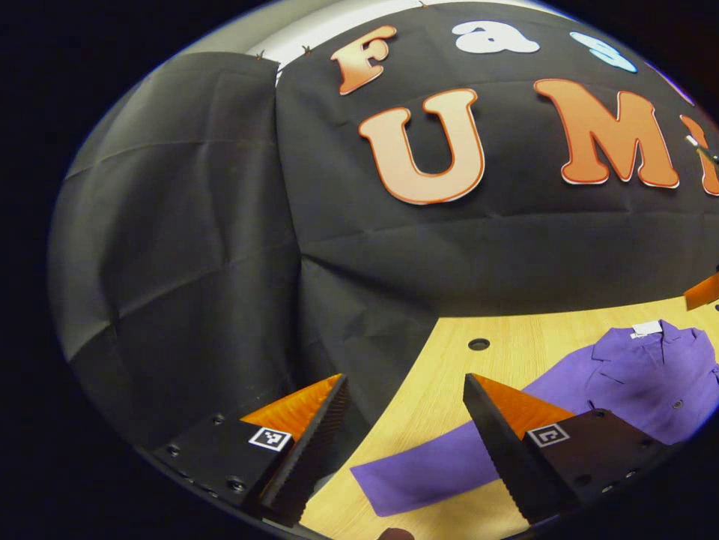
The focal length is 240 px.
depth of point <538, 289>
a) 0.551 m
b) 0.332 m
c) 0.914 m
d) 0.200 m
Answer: a
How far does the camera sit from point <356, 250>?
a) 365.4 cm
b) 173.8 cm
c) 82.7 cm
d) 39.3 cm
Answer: c
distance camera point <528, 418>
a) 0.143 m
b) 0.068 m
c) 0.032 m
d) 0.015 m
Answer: b
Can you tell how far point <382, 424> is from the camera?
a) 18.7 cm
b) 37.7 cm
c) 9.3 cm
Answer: b
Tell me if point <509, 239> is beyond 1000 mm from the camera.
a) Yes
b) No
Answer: b
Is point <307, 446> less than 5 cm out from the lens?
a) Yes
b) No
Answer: b
